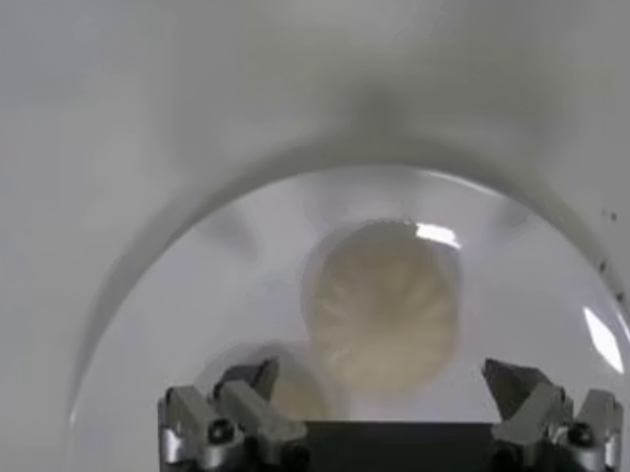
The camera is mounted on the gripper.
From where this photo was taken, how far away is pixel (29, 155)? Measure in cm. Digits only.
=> 29.1
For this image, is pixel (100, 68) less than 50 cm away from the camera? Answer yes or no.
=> Yes
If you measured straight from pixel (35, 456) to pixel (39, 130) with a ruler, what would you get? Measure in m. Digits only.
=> 0.168
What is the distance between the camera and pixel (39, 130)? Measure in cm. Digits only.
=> 29.2
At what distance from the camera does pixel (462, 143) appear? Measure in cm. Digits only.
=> 30.2
